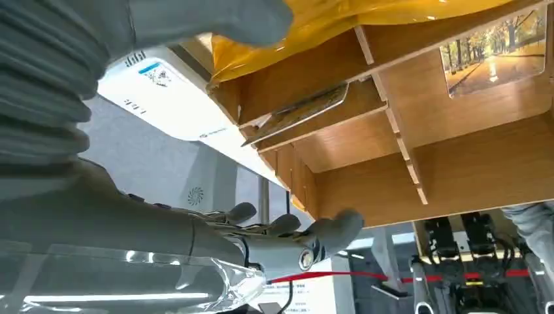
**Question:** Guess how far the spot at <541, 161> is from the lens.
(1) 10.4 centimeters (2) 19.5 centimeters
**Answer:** 2

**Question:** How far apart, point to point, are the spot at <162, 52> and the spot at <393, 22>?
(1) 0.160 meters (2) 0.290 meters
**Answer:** 1

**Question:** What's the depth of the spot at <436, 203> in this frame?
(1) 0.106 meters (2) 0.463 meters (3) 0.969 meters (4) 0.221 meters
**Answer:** 4

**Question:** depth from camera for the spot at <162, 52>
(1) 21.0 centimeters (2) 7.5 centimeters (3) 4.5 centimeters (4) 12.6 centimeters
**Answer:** 1

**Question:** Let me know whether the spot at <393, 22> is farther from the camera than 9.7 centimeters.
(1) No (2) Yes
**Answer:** 2

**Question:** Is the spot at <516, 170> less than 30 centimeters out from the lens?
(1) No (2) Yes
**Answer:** 2

